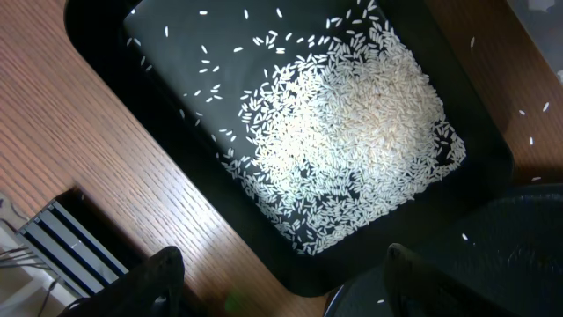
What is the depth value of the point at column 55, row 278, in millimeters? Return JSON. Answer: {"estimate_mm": 272}
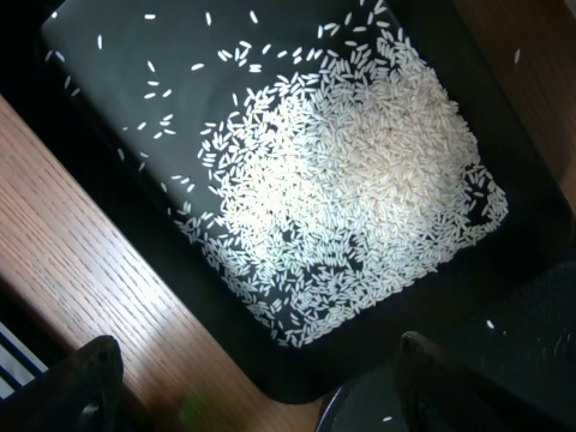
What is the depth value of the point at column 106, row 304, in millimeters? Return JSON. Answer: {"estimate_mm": 250}
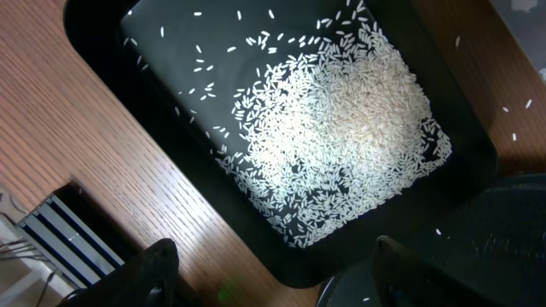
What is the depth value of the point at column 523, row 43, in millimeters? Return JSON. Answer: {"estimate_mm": 203}
